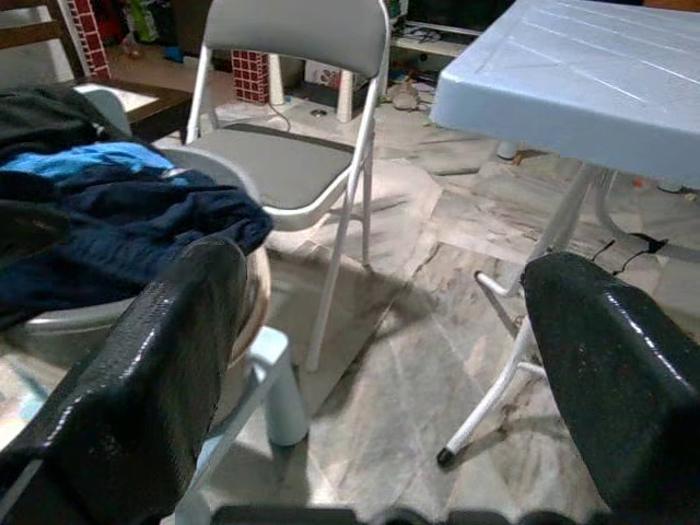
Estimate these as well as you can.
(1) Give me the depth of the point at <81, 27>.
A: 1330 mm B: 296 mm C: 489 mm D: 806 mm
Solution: A
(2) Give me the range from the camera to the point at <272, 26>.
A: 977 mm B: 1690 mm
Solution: A
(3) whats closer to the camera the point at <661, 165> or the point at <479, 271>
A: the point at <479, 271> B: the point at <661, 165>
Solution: B
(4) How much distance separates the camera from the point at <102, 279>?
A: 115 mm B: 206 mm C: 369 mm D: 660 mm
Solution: C
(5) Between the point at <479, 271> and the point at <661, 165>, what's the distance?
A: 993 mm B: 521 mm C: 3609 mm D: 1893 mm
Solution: A
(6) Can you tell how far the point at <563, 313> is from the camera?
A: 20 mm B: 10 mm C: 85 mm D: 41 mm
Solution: C
